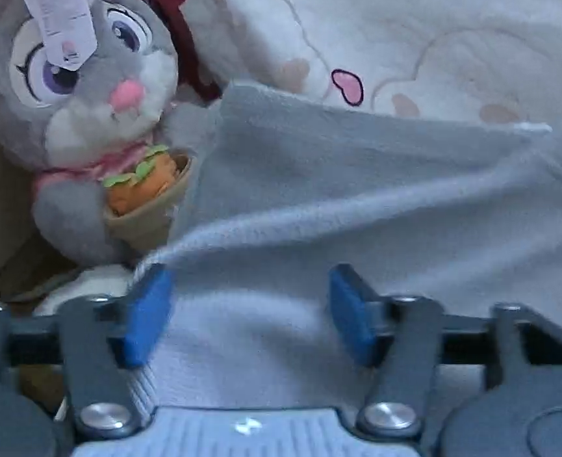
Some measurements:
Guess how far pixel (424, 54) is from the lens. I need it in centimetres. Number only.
42.2

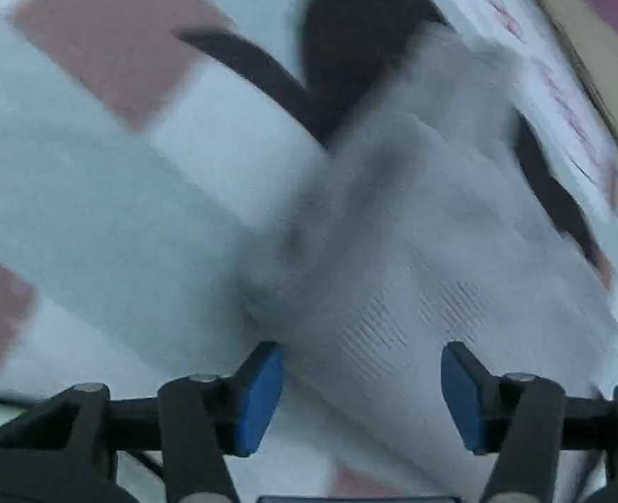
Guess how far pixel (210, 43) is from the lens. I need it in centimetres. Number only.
19.7

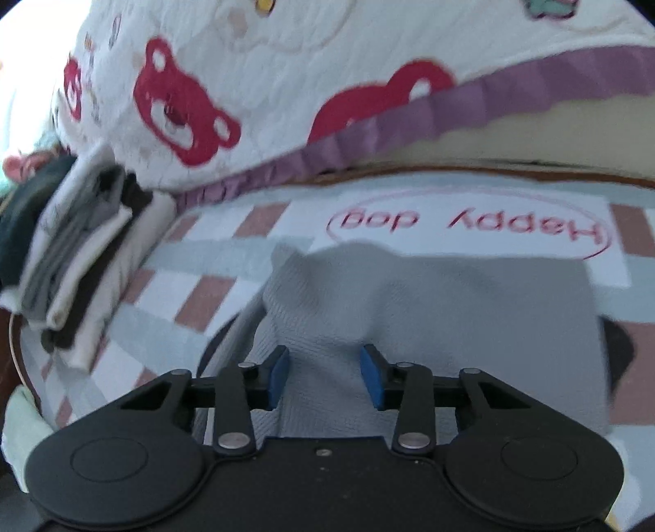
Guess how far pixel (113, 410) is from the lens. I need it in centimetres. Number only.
5.7

